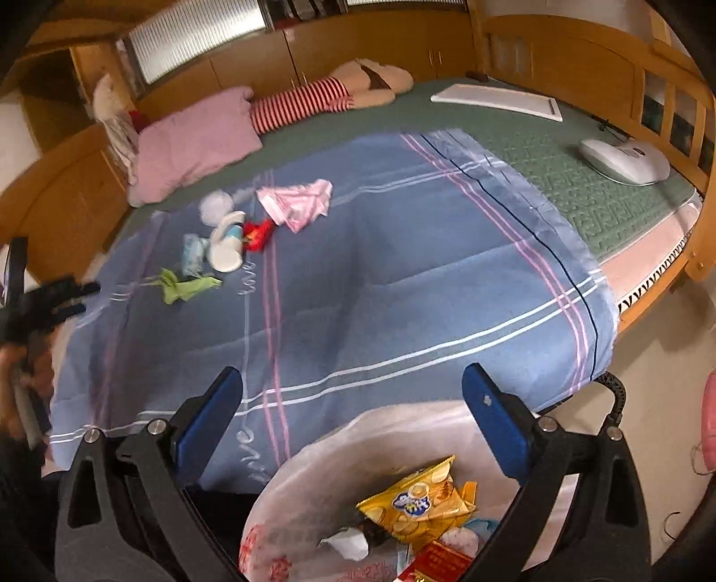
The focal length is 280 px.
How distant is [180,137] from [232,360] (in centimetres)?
96.4

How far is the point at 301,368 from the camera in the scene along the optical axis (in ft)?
0.88

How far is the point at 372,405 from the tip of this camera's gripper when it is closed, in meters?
0.12

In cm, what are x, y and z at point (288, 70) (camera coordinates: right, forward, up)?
(-33.6, 103.8, 111.4)

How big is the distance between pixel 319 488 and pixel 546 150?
2.494 feet

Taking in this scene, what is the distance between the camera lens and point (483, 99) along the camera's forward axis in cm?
78.7

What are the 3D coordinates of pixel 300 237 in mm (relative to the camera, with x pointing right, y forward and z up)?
(-84, 414, 83)

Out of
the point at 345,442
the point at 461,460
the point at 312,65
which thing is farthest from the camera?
the point at 312,65

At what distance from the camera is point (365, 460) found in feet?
0.70

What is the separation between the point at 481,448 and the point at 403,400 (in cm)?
9.2

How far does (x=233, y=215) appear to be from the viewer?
41.7 centimetres

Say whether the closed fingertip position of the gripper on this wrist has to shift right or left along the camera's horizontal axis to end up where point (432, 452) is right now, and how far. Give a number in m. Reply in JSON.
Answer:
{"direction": "right", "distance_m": 0.075}

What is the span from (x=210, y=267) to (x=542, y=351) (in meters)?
0.49

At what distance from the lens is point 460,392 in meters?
0.23

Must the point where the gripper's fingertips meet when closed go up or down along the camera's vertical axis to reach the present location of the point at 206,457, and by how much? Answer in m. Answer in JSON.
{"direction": "down", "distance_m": 0.019}

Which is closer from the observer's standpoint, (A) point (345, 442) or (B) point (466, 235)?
(A) point (345, 442)

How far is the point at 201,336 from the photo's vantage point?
1.074 ft

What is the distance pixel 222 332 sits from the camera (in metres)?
0.33

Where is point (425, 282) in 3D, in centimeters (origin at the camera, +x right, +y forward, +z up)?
(8.1, 30.8, 1.0)

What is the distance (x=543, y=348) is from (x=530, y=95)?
50.11 inches

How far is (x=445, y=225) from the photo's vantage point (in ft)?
1.19

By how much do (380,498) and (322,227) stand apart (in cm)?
37.6

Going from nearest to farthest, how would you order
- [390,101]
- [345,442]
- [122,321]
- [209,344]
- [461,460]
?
[345,442]
[461,460]
[209,344]
[122,321]
[390,101]

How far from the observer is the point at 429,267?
0.32 meters

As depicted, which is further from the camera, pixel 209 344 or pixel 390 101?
pixel 390 101

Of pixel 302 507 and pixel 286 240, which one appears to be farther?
pixel 286 240

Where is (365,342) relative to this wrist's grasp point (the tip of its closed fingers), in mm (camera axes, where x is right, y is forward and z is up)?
(10, 144, -15)
